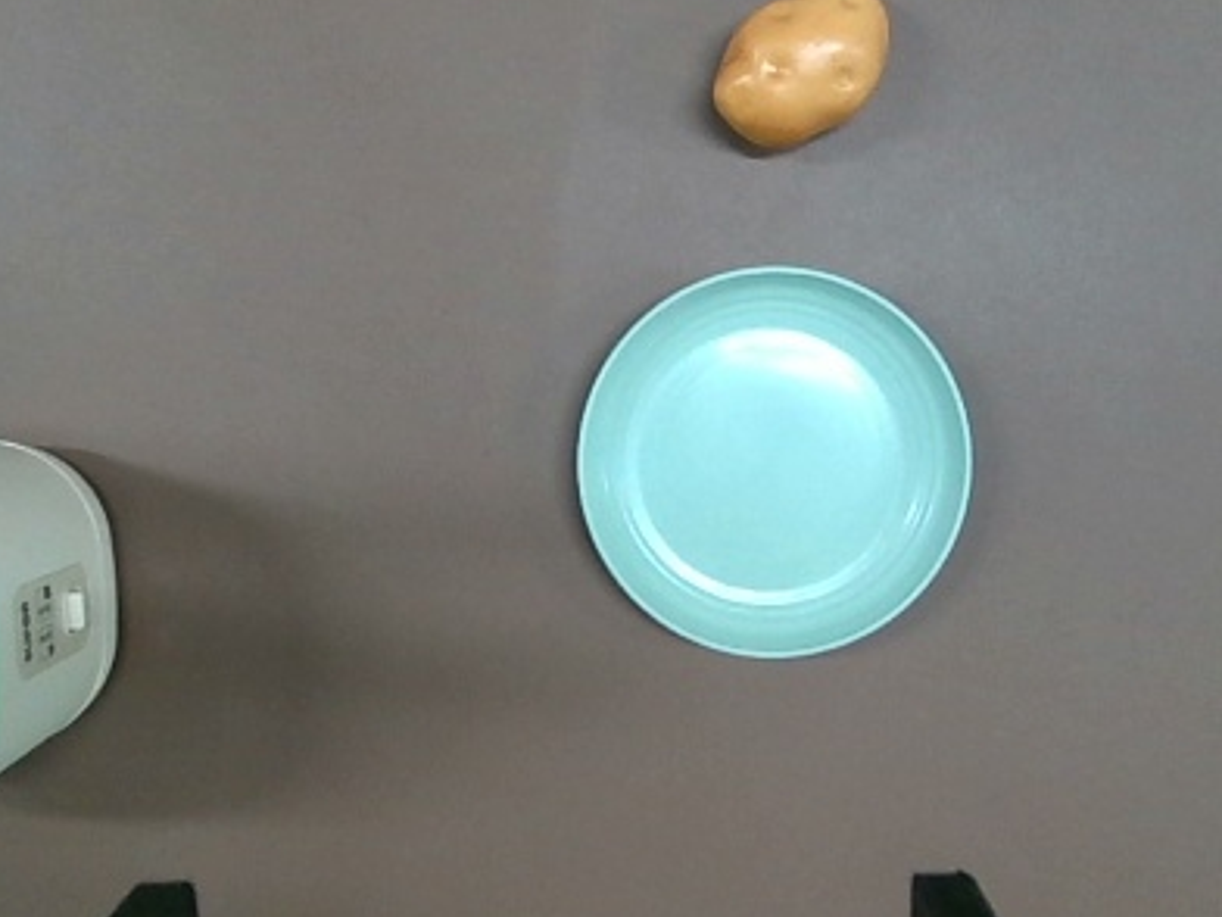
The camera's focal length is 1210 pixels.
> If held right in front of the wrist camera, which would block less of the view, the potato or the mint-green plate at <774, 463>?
The potato.
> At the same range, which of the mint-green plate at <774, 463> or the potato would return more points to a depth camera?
The mint-green plate.
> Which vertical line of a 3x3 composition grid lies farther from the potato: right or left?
Left.
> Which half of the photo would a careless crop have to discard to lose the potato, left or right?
Right.
